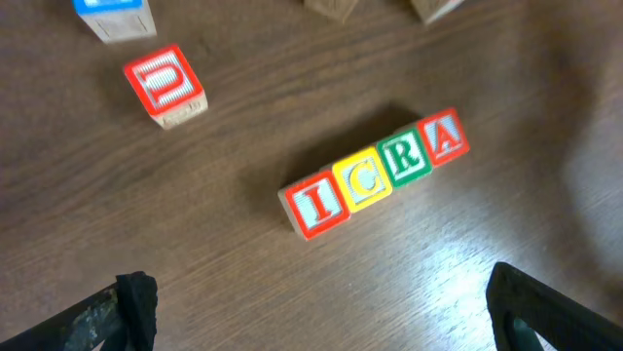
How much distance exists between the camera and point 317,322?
0.676ft

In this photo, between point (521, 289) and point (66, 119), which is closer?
point (521, 289)

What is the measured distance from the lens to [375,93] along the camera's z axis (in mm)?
222

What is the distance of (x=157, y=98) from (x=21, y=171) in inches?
3.47

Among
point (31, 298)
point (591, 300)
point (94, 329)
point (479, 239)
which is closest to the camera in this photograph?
point (94, 329)

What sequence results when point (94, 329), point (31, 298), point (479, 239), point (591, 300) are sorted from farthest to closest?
point (591, 300) → point (479, 239) → point (31, 298) → point (94, 329)

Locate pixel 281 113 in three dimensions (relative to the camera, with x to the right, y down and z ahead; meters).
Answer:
(-0.020, -0.040, 0.206)

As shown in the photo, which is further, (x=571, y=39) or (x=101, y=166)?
(x=571, y=39)

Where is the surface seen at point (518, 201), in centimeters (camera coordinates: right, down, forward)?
(16.3, 2.0, 24.7)

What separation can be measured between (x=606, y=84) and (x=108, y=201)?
15.70 inches

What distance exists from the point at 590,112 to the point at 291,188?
275 mm

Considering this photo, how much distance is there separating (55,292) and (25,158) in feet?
0.246

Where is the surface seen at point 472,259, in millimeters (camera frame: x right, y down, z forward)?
(120, 63, 235)

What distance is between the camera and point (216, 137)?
19.6cm

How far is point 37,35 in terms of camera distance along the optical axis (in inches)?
6.91

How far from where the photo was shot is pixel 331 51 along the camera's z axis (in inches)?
8.51

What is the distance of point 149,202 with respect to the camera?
0.608ft

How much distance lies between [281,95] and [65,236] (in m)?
0.149

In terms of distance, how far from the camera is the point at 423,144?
19.6 centimetres

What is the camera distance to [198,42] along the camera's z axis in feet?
0.642

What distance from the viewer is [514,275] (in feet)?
0.264

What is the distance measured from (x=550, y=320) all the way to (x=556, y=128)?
0.258 meters

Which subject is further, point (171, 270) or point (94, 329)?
point (171, 270)
